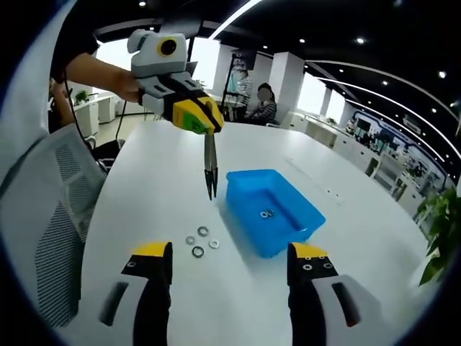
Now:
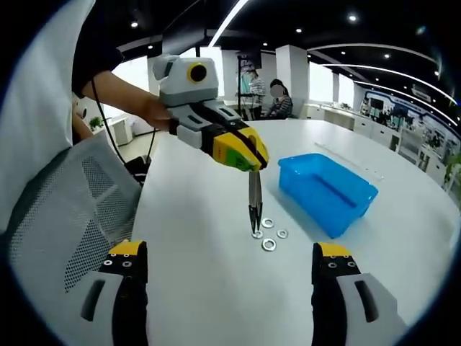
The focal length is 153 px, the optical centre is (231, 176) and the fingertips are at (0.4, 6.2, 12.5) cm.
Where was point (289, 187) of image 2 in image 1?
[234, 201]
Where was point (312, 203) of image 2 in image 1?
[252, 221]
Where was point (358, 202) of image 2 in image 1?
[305, 226]
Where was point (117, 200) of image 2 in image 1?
[81, 187]
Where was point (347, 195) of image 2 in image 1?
[295, 217]
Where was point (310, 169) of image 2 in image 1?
[262, 185]
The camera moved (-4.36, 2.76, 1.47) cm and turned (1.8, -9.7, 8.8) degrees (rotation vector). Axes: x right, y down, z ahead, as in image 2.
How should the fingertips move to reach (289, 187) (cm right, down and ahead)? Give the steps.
Match in image 1: (234, 201)
Lens distortion: too large to triangulate
Estimated depth ≈ 25.2 cm
Right of the camera ≈ 10.1 cm
Down from the camera ≈ 2.0 cm
Offset = (right, down, depth) - fingertips = (10.1, 2.0, 25.2) - (0.4, 6.2, 12.5) = (9.7, -4.2, 12.7) cm
Would closing now pinch that exact spot? no
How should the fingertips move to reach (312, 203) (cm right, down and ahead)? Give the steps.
Match in image 1: (252, 221)
Lens distortion: too large to triangulate
Estimated depth ≈ 20.3 cm
Right of the camera ≈ 12.1 cm
Down from the camera ≈ 4.1 cm
Offset = (right, down, depth) - fingertips = (12.1, 4.1, 20.3) - (0.4, 6.2, 12.5) = (11.7, -2.1, 7.8) cm
Would closing now pinch that exact spot? no
